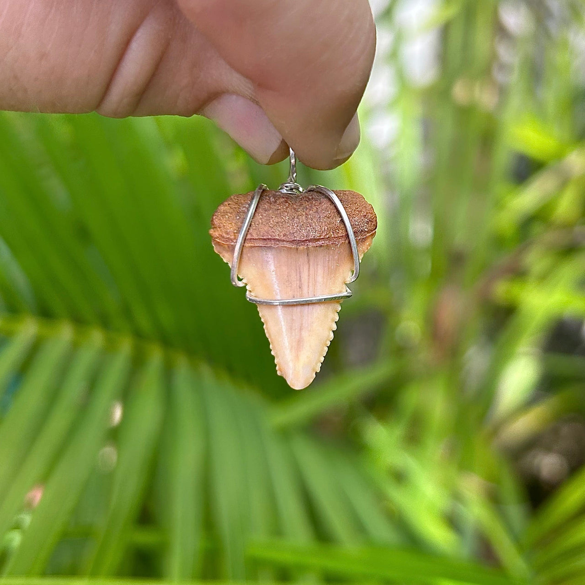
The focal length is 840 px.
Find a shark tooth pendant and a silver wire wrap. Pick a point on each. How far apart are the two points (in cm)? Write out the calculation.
Shark tooth pendant: pixel (295, 263), depth ≈ 13.8 cm
Silver wire wrap: pixel (294, 190), depth ≈ 14.6 cm
Gap in the image plane ≈ 1.3 cm
Depth gap = 14.6 - 13.8 = 0.8 cm
Straight-line distance = √(gap in the image plane² + depth gap²) = √(1.3² + 0.8²) = 1.5 cm
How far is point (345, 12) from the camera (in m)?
0.113
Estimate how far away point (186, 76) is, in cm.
13.1
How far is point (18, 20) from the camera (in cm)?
12.1
